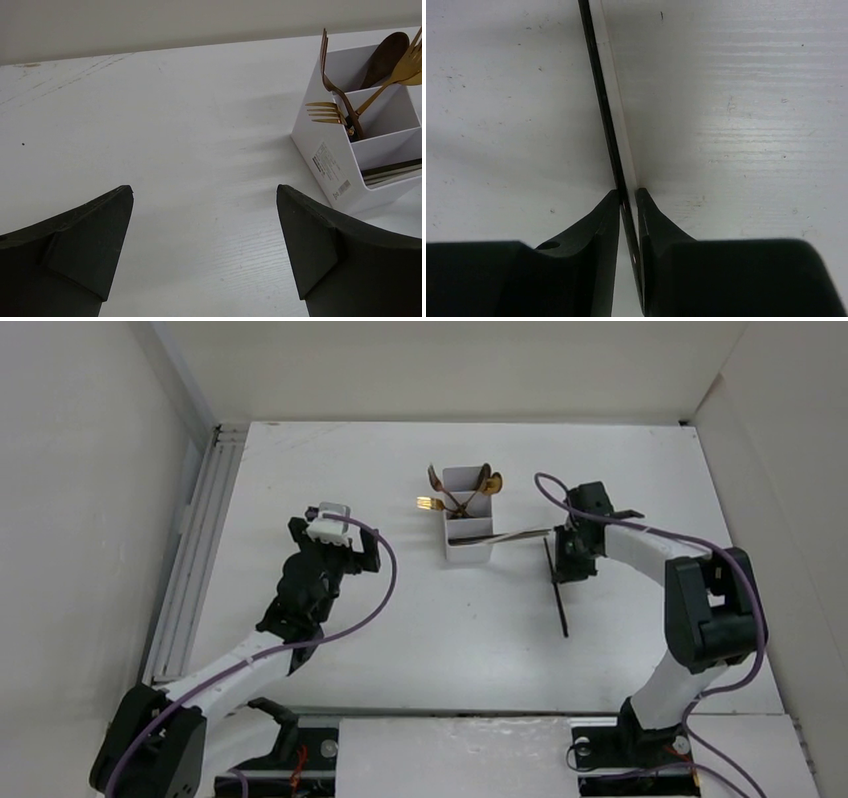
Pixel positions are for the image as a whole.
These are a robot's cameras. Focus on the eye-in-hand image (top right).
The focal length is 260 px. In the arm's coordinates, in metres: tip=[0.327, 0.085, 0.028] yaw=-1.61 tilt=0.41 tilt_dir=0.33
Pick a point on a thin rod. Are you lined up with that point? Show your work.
Thin rod: pixel (605, 112)
Where the gripper would land: (629, 192)
Error right in the picture ≈ -0.010 m
Error up in the picture ≈ 0.049 m
Picture right, in the arm's axes = (cos(yaw), sin(yaw)) = (cos(-1.61), sin(-1.61)) = (-0.039, -0.999)
Picture up, in the arm's axes = (-sin(yaw), cos(yaw)) = (0.999, -0.039)
Move = error right · picture right + error up · picture up = -0.010 · (-0.039, -0.999) + 0.049 · (0.999, -0.039) = (0.049, 0.008) m
New position = tip + move = (0.327, 0.085) + (0.049, 0.008) = (0.376, 0.093) m
Length of the move = √(0.049² + 0.008²) = 0.050 m
Lined up (within 0.02 m)? 0.050 ≥ 0.02, so no
